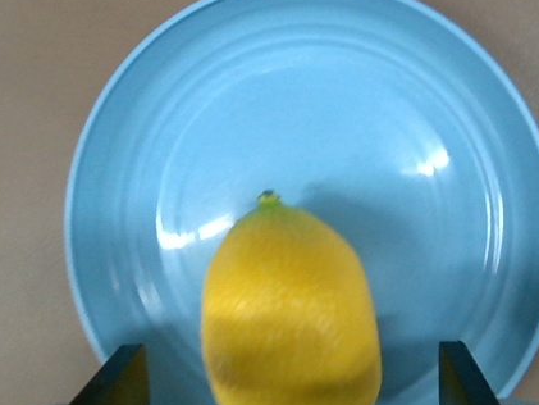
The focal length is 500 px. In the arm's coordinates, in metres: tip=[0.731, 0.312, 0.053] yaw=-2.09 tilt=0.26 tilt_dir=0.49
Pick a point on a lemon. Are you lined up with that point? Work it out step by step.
Lemon: pixel (291, 330)
Going straight down, the gripper lands at: (294, 349)
Gap right in the picture ≈ 0.002 m
Gap up in the picture ≈ 0.010 m
Picture right, in the arm's axes = (cos(yaw), sin(yaw)) = (cos(-2.09), sin(-2.09)) = (-0.496, -0.868)
Picture up, in the arm's axes = (-sin(yaw), cos(yaw)) = (0.868, -0.496)
Move = gap right * picture right + gap up * picture up = 0.002 * (-0.496, -0.868) + 0.010 * (0.868, -0.496) = (0.008, -0.007) m
Goal = tip + move = (0.731, 0.312) + (0.008, -0.007) = (0.739, 0.305) m
Length of the move = sqrt(0.008^2 + (-0.007)^2) = 0.011 m
Lined up (within 0.02 m)? 0.011 < 0.02, so yes
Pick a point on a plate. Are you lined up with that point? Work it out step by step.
Plate: pixel (476, 91)
Going straight down, the gripper lands at: (294, 349)
Gap right in the picture ≈ 0.062 m
Gap up in the picture ≈ 0.089 m
Picture right, in the arm's axes = (cos(yaw), sin(yaw)) = (cos(-2.09), sin(-2.09)) = (-0.496, -0.868)
Picture up, in the arm's axes = (-sin(yaw), cos(yaw)) = (0.868, -0.496)
Move = gap right * picture right + gap up * picture up = 0.062 * (-0.496, -0.868) + 0.089 * (0.868, -0.496) = (0.046, -0.098) m
Goal = tip + move = (0.731, 0.312) + (0.046, -0.098) = (0.777, 0.214) m
Length of the move = sqrt(0.046^2 + (-0.098)^2) = 0.108 m
Lined up (within 0.02 m)? 0.108 >= 0.02, so no
